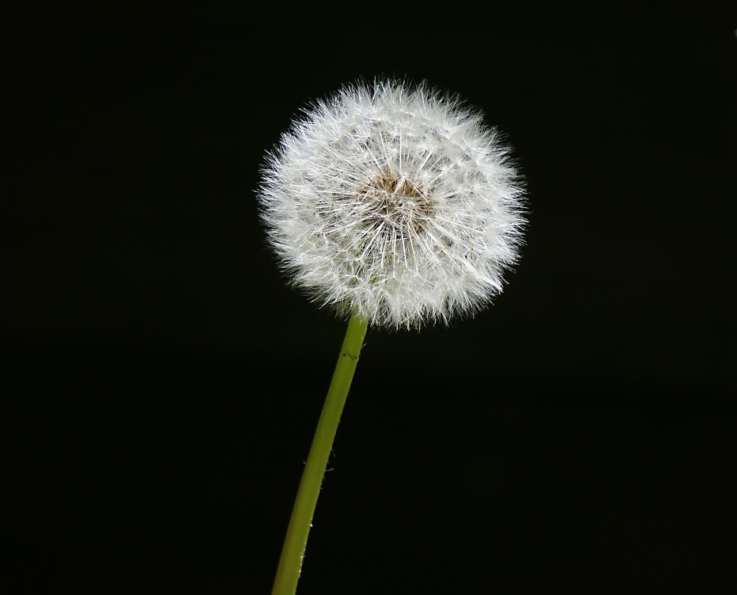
Query: Calculate the distance from pixel (412, 186) to the brown seed center at (397, 205).
Result: 0.4 cm
Query: Determine whether the brown seed center at (397, 205) is positioned at a distance of less than 7 cm from the camera.
Result: No
Query: I want to know how far the spherical seed ball is from the camera.
Result: 13.8 cm
Query: At what distance from the camera does pixel (420, 171) appear?
Result: 14.1 cm
Query: distance camera pixel (431, 298)
Result: 13.9 cm
Query: How distant is the spherical seed ball at (394, 205) from pixel (420, 171)?
Result: 0.7 cm
Query: What's the z-distance of pixel (412, 186) from the camera?
Result: 13.9 cm
